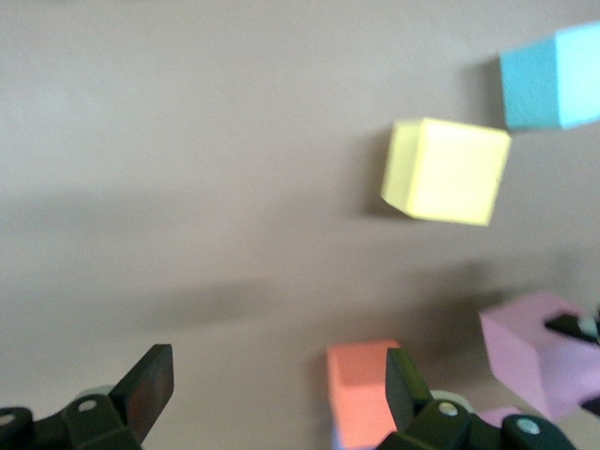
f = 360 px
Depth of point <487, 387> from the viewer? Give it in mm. 360mm
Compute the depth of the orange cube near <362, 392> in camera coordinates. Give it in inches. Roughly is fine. 11in
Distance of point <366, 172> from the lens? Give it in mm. 297mm
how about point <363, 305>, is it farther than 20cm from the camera yes
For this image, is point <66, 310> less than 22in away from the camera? yes
